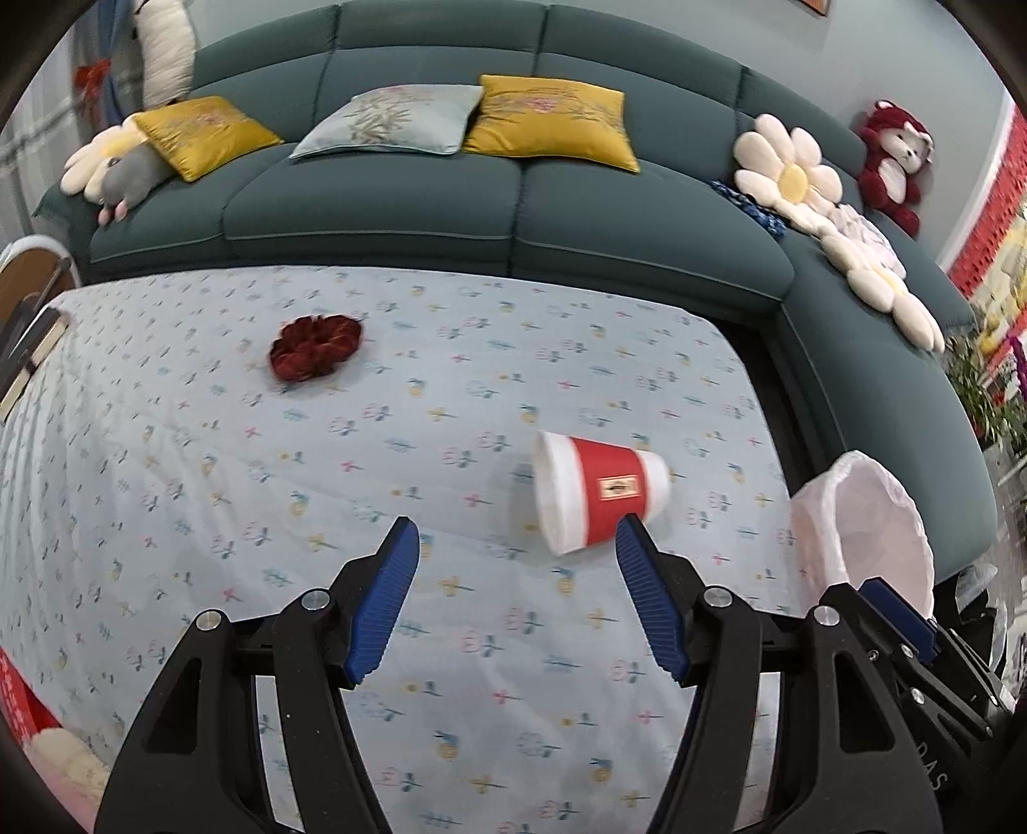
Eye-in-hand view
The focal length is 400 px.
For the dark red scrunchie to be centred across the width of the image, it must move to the right.
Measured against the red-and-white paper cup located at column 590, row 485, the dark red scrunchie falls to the left in the image.
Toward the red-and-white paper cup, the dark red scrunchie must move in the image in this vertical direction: down.
